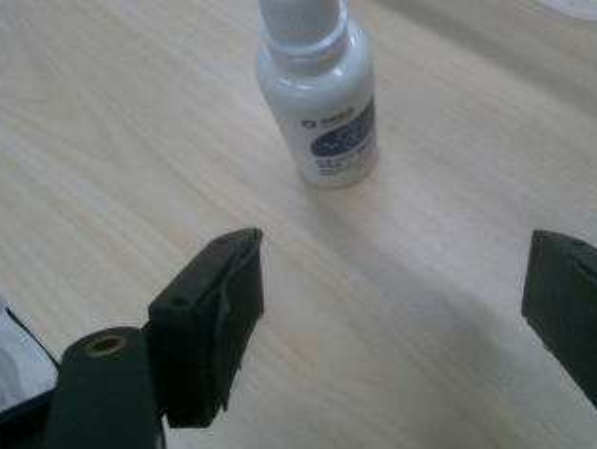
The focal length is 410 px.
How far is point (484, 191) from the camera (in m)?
0.14
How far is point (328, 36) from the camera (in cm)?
9.1
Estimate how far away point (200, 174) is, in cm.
15.4
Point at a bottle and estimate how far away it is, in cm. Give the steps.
Location: (322, 93)
Endpoints: (262, 93), (373, 93)
Apparent size = 373 - 262 = 111 px
Actual size ~ 2.9 cm
Depth = focal length * actual size / apparent size = 410 * 2.9 / 111 = 10.7 cm
